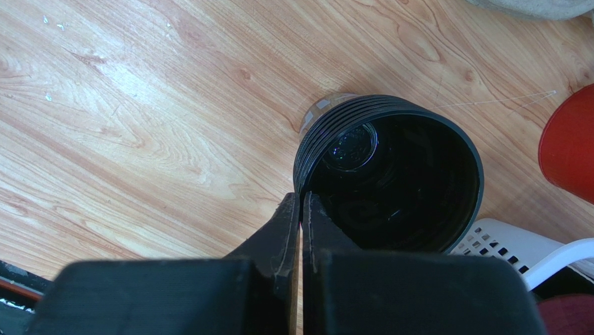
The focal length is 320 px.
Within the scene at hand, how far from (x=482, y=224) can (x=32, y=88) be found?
392 millimetres

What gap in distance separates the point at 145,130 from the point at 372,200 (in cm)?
18.4

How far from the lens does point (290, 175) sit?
28.2 cm

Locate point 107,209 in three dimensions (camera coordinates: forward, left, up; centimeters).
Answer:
(27.9, 16.4, -3.6)

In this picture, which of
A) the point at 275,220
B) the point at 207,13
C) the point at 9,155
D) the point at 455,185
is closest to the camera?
the point at 275,220

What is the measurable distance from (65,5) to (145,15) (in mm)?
53

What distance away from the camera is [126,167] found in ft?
0.874

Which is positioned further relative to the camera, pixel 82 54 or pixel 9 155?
pixel 9 155

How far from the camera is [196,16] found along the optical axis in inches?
9.05

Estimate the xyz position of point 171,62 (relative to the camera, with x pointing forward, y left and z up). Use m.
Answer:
(0.240, 0.094, 0.078)

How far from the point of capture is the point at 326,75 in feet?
0.829

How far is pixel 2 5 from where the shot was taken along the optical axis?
0.218m

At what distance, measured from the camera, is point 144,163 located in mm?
266

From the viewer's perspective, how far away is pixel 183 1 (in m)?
0.226

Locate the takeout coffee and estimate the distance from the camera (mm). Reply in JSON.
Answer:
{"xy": [405, 186], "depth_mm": 194}

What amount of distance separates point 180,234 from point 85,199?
84mm

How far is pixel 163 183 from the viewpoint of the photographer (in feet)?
0.900

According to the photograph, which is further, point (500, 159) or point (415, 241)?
point (500, 159)
